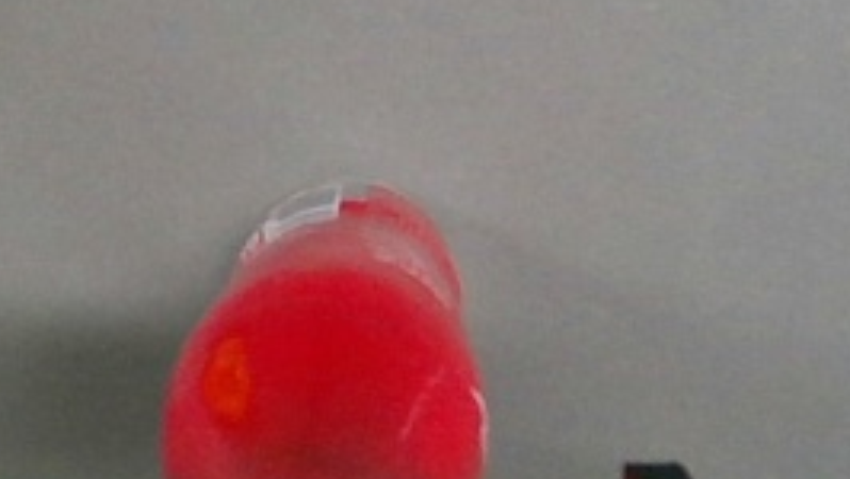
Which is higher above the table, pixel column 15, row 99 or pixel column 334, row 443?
pixel column 334, row 443
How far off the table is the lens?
29.5 centimetres
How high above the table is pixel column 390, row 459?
14.9 centimetres
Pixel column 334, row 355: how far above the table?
13.4 centimetres
